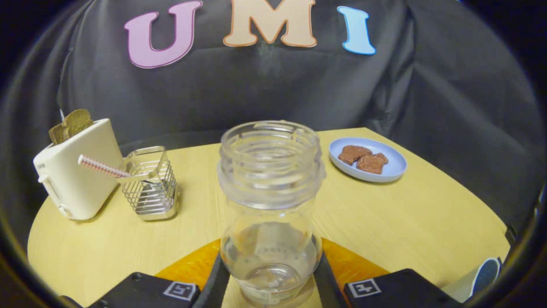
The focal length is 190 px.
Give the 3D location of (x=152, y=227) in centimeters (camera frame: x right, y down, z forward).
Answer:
(-18.1, 12.1, 21.9)

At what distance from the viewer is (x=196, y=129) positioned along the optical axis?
0.592 meters

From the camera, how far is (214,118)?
0.598 meters

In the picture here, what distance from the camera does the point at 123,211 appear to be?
23.5 cm

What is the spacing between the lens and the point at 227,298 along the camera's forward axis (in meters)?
0.137

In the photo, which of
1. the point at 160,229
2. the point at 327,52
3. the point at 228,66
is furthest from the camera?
the point at 327,52

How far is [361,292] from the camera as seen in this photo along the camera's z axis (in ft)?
0.180

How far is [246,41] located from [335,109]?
0.458 metres

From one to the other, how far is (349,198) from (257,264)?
0.864 feet

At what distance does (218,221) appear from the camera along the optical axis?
248 mm

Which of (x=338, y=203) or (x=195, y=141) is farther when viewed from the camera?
(x=195, y=141)

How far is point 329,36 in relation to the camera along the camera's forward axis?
0.573 meters

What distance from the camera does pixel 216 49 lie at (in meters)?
0.492

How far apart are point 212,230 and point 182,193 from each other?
10.7 centimetres

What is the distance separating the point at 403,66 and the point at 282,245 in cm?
113.9

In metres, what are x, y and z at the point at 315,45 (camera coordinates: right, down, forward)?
(0.153, -0.461, 0.581)

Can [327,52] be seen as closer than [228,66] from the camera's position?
No

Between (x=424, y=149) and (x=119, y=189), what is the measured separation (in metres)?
1.250

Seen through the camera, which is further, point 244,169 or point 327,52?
point 327,52

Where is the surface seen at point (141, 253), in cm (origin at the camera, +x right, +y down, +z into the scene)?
(-17.9, 14.8, 17.1)

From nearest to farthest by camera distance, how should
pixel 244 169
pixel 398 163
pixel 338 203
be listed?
pixel 244 169, pixel 338 203, pixel 398 163

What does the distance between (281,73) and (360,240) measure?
1.968ft

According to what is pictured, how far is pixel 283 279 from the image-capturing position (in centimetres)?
8.7
